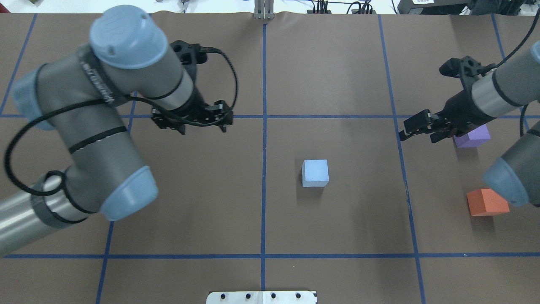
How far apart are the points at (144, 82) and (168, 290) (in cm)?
55.7
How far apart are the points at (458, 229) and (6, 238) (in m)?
0.95
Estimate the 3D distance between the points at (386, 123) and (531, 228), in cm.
46.5
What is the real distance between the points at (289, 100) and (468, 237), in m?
0.62
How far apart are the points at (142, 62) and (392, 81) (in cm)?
81.0
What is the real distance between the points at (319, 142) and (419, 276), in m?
0.43
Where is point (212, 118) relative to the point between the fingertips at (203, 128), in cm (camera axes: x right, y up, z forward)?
3.3, 1.5, -6.8
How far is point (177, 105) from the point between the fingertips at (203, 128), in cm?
18.3
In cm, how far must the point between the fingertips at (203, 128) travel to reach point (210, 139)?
22.2
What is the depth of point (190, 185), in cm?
82.2
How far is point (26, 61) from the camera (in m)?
0.95
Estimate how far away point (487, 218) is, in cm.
79.4
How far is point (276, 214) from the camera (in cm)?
79.4
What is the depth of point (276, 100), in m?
0.92
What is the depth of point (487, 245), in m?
0.78
